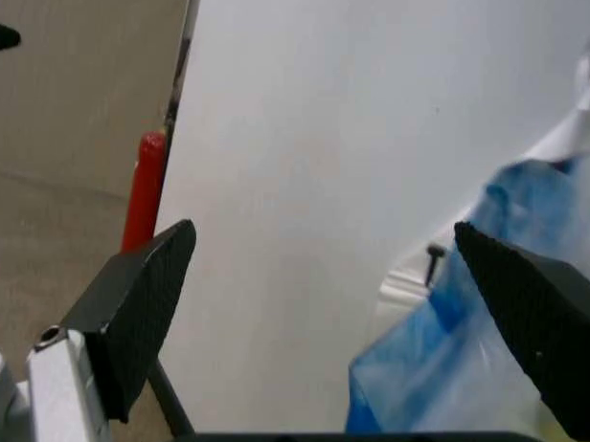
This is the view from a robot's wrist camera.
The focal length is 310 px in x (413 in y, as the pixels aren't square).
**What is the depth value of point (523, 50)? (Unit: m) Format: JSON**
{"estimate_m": 0.288}

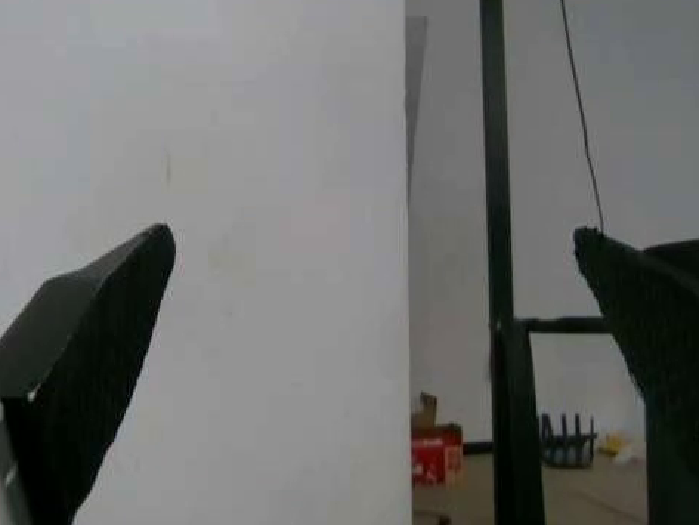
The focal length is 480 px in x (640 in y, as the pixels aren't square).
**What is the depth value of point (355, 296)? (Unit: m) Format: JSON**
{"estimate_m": 0.495}

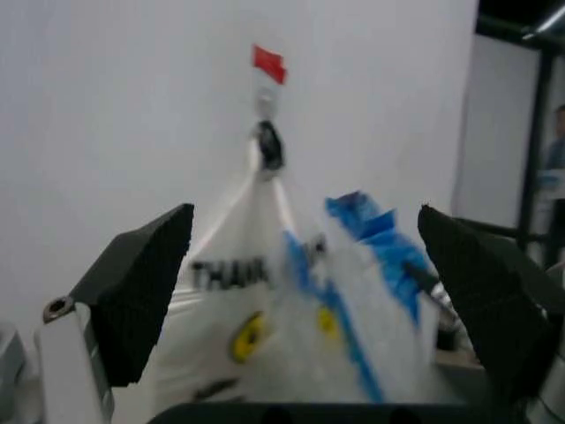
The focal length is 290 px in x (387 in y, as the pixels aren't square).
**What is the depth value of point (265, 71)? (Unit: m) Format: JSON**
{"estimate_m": 0.451}

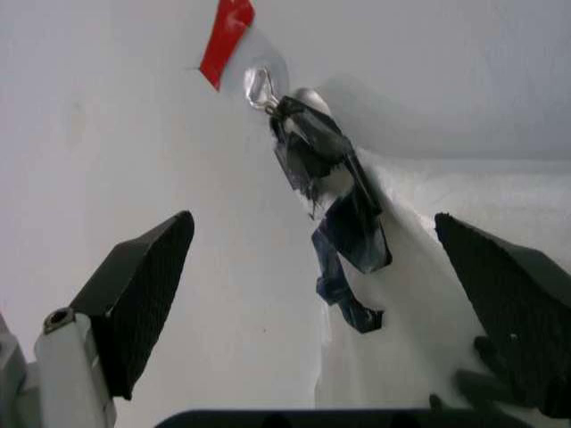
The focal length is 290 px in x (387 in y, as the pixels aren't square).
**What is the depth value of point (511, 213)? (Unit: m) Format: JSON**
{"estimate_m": 0.145}

